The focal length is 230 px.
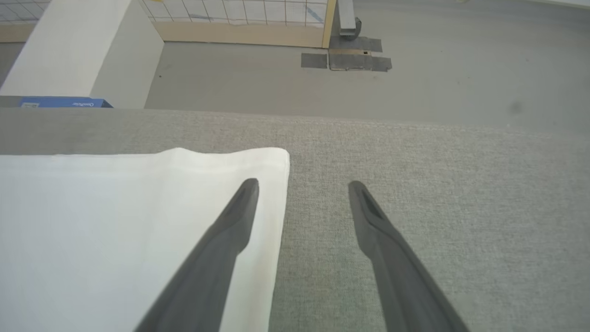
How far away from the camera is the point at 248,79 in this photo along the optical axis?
617 mm

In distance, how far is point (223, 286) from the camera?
6.9 centimetres

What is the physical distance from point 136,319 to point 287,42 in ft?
2.198

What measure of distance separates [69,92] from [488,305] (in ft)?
2.218

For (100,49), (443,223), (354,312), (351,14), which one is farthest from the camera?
(351,14)

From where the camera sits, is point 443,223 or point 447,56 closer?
point 443,223

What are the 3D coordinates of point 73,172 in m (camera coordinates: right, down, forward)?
(-0.148, 0.005, 0.147)

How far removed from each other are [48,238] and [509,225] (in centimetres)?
28.7

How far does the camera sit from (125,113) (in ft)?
0.616

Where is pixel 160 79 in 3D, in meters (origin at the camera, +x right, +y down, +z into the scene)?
(-0.374, -0.239, 0.621)

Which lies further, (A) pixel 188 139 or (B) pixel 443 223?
(A) pixel 188 139

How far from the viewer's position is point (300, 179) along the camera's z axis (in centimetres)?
15.1

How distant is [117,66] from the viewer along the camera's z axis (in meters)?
0.494

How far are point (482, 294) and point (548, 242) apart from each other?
63 mm

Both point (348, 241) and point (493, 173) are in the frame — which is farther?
point (493, 173)

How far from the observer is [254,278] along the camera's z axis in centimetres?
12.5

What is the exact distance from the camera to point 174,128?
17.7 cm

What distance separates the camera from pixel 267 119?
0.180 metres

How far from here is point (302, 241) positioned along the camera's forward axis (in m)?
0.133

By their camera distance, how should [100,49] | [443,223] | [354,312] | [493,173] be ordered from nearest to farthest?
1. [354,312]
2. [443,223]
3. [493,173]
4. [100,49]

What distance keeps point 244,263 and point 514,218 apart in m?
0.174

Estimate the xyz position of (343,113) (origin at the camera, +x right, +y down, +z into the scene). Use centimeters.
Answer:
(12.2, -13.3, 58.0)
